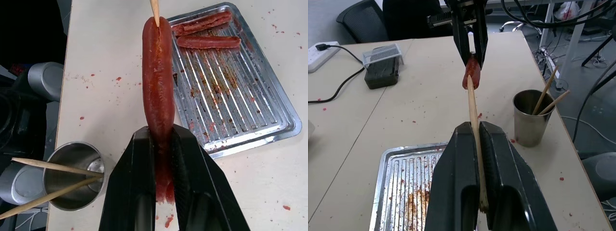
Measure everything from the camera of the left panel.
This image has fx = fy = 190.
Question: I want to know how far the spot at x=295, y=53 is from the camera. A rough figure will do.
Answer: 27 centimetres

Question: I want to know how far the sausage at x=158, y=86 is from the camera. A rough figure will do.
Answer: 9 centimetres

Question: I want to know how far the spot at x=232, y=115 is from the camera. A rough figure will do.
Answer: 25 centimetres

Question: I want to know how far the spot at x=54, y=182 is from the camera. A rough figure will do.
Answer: 20 centimetres

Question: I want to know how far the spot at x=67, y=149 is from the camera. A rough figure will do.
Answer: 21 centimetres

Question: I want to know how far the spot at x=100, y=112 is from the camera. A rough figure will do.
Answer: 29 centimetres

